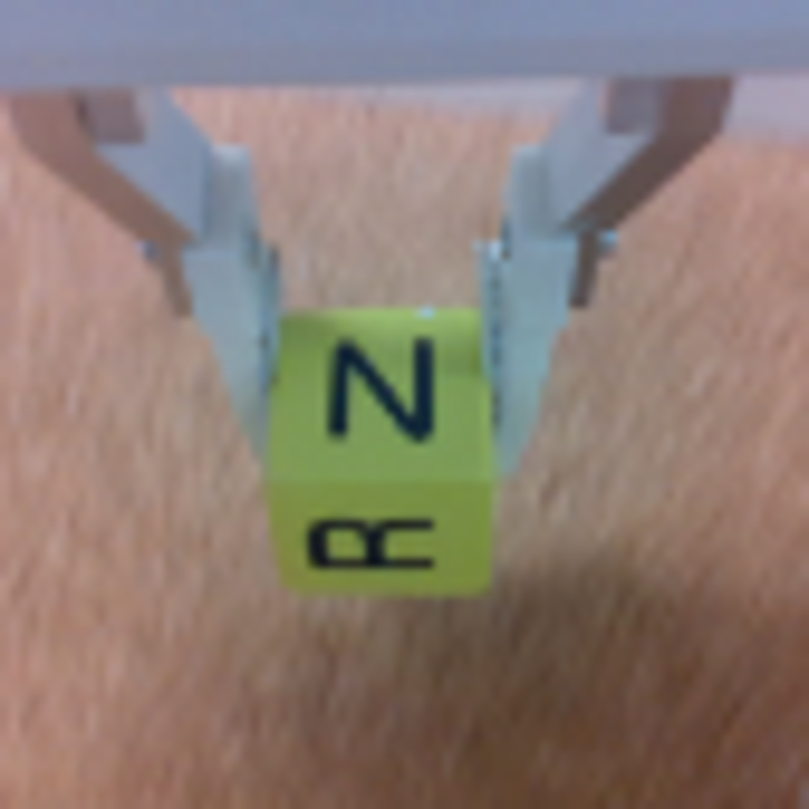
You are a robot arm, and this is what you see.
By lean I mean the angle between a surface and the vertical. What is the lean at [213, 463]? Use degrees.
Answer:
90
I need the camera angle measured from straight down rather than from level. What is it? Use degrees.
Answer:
41
